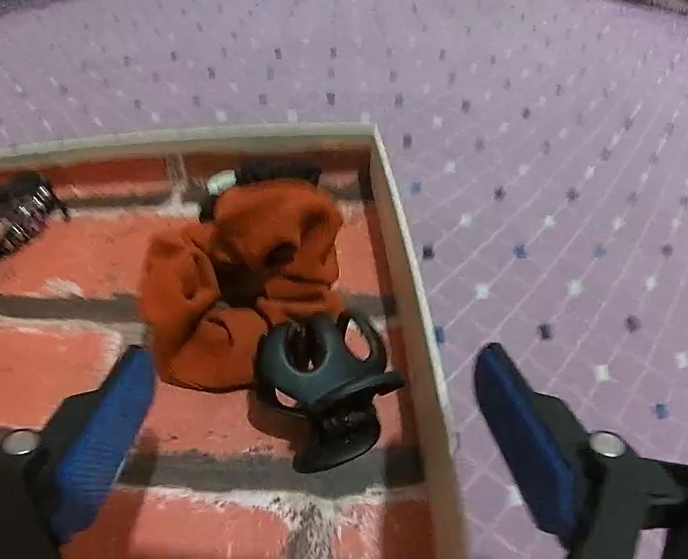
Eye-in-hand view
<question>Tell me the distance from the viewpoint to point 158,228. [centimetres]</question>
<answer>About 24 centimetres</answer>
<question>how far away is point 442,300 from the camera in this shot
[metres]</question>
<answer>About 0.22 metres</answer>
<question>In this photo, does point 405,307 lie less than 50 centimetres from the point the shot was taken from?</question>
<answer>Yes</answer>
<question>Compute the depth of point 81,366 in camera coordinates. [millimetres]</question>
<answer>About 181 millimetres</answer>
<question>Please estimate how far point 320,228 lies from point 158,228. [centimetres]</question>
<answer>About 12 centimetres</answer>
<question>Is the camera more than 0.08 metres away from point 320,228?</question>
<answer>Yes</answer>
